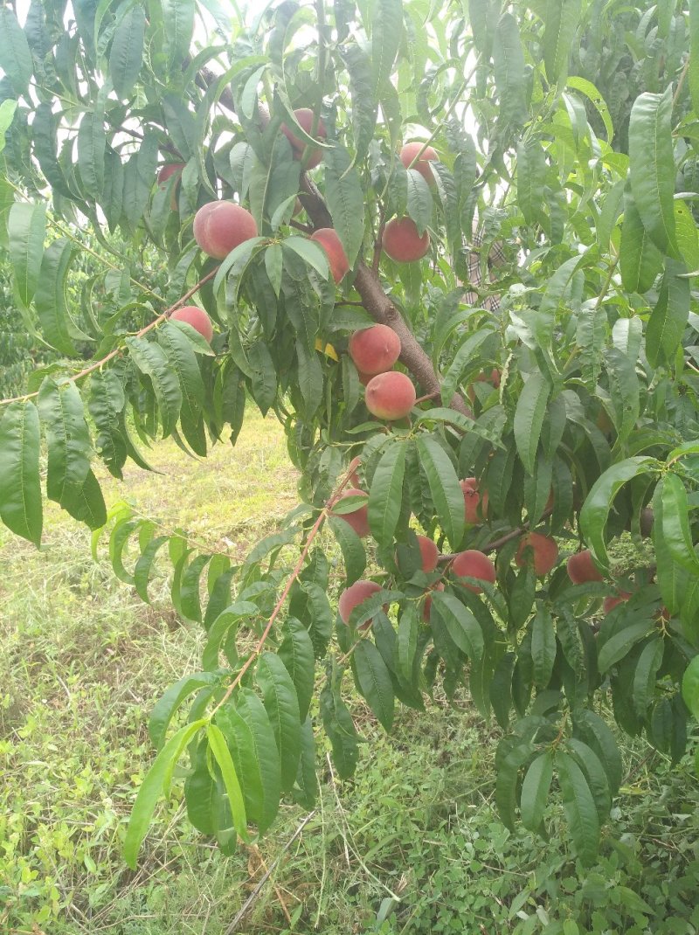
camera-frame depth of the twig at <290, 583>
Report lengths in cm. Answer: 108.4cm
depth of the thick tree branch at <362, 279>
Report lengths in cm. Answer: 129.9cm
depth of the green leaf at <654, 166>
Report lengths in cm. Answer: 86.8cm
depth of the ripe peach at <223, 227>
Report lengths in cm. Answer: 116.7cm
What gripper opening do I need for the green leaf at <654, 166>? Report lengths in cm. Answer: 3.9cm
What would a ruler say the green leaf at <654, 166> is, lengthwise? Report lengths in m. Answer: 0.140m
